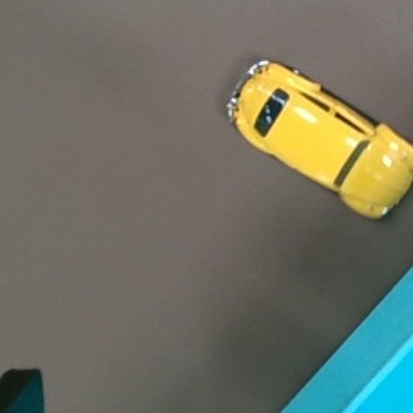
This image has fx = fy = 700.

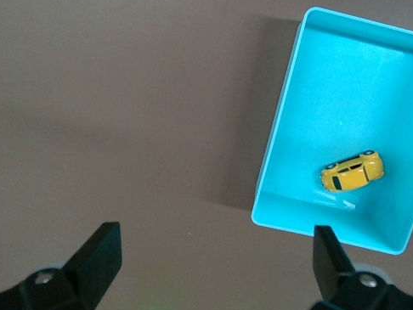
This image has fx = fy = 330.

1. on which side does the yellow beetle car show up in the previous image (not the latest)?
right
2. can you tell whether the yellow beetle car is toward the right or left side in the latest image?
right
